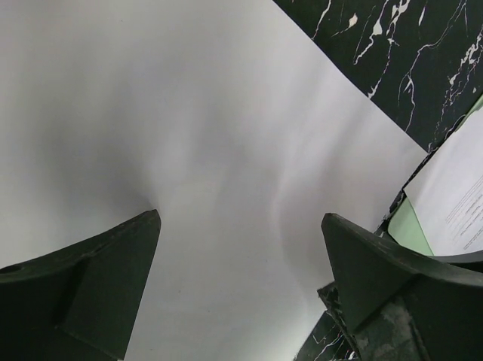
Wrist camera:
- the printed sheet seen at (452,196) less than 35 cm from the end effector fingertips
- Yes.
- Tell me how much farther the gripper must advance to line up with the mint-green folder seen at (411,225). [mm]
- The mint-green folder seen at (411,225) is 66 mm ahead.
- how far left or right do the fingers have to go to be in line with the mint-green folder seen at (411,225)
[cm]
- Looks like 16.0 cm to the right.
